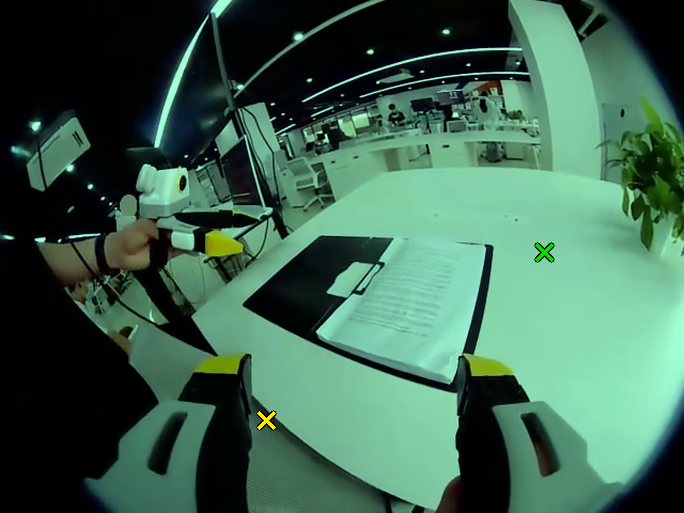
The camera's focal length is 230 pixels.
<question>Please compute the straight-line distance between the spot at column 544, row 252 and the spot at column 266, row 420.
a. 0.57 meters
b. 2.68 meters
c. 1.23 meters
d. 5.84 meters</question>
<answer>a.</answer>
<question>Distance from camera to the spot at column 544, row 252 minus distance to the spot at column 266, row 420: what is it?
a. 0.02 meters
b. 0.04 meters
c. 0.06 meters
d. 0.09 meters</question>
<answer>d.</answer>
